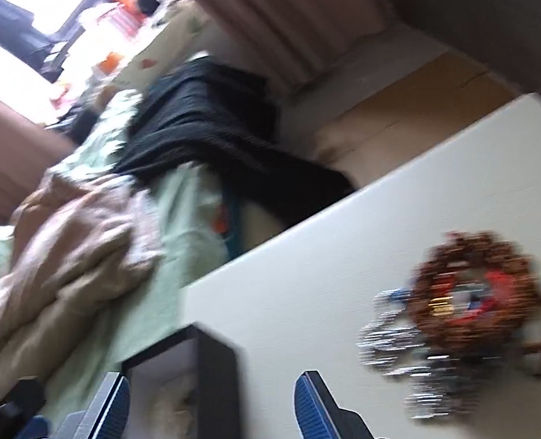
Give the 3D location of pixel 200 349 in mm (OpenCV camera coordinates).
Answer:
(-51, 96, 247)

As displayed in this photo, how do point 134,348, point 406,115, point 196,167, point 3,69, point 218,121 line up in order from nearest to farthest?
point 134,348 < point 196,167 < point 218,121 < point 406,115 < point 3,69

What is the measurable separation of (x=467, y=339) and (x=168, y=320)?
34.4 centimetres

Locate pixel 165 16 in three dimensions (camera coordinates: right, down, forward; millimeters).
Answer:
(-425, -969, 1417)

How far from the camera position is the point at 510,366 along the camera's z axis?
6.28 inches

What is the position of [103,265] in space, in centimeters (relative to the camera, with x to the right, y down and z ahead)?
(-25.3, 6.5, 49.9)

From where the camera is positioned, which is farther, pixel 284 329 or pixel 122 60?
pixel 122 60

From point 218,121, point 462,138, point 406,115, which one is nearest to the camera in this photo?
point 462,138

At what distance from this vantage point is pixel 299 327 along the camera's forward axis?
0.28 m

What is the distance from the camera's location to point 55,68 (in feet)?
5.07

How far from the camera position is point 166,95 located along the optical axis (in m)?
1.08

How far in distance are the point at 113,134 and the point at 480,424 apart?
123.3cm

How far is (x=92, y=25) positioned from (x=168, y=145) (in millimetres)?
1335

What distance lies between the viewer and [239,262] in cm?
37.6

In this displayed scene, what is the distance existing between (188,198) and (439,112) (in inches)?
32.23

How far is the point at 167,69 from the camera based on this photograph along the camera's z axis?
155.5cm

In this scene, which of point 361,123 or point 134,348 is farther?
point 361,123

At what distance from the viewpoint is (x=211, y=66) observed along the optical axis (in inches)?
44.68

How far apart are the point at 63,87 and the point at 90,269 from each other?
2.35 m

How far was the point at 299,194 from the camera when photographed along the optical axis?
0.88m

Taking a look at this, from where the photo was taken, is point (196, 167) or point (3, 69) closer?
point (196, 167)

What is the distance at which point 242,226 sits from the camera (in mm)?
743

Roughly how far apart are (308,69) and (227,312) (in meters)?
1.43
